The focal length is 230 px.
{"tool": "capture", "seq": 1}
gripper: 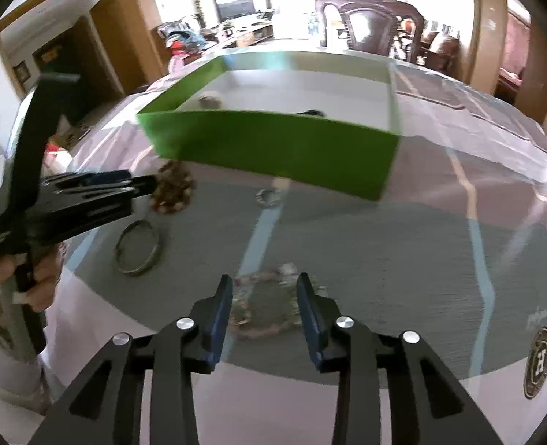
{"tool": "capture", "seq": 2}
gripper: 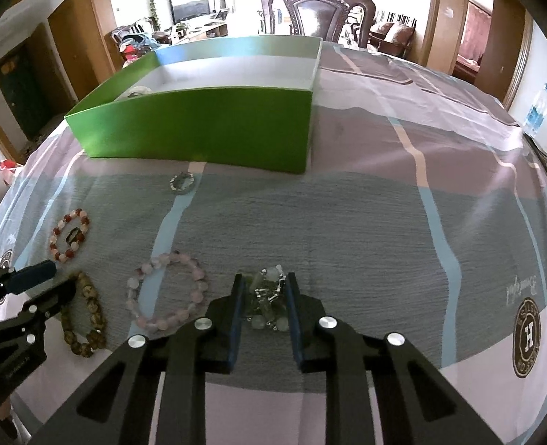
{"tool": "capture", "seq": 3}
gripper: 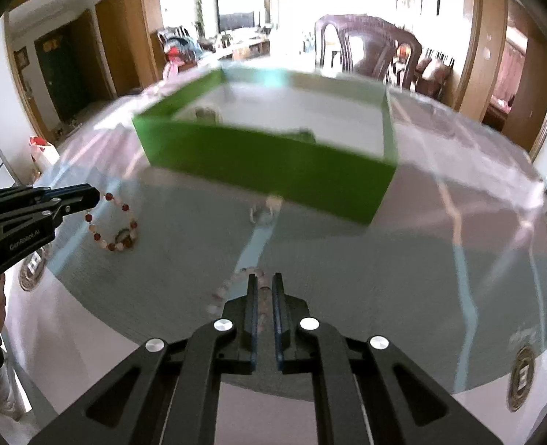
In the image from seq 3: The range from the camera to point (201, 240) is 19 centimetres.
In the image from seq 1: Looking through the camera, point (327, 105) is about 28 centimetres away.
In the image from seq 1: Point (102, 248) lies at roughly 20 centimetres from the camera.
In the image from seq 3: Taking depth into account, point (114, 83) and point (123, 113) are 402 centimetres apart.
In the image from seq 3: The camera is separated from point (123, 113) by 40 centimetres.
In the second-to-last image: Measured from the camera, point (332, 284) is 13 centimetres away.
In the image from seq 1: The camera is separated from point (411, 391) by 4 centimetres.
